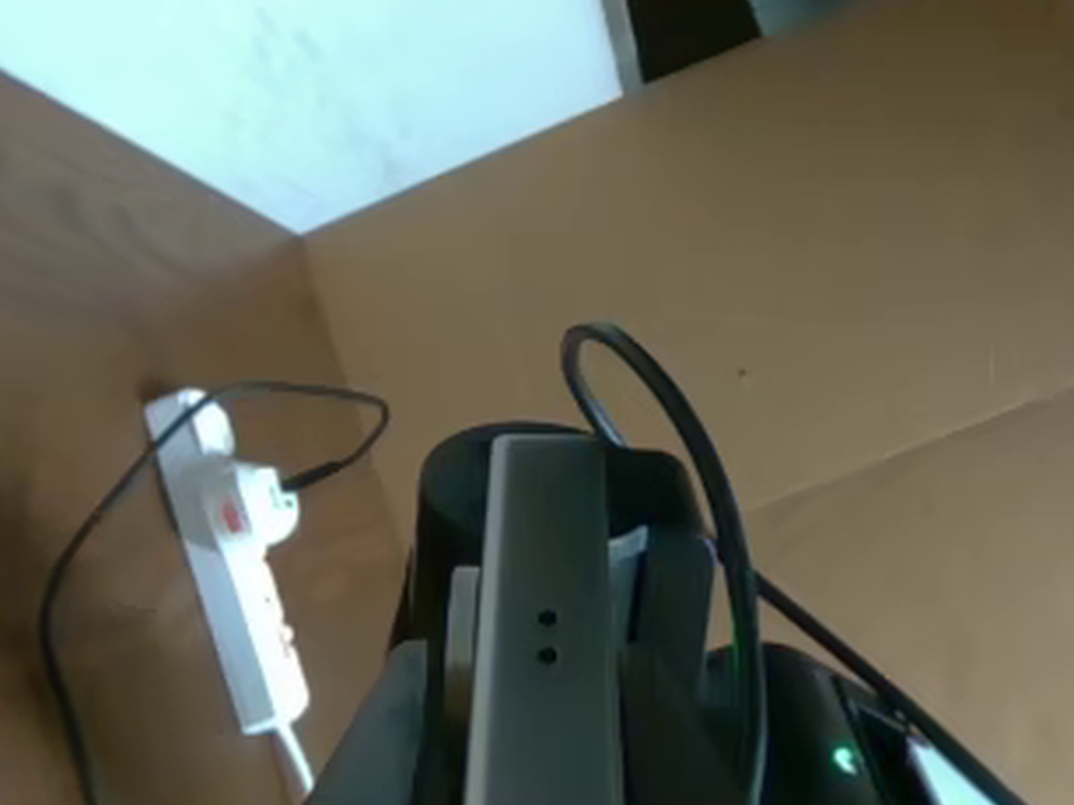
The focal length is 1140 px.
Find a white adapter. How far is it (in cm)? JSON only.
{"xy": [236, 512], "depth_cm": 65.8}
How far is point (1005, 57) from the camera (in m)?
1.025
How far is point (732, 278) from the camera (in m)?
1.056
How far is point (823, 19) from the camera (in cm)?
106.5
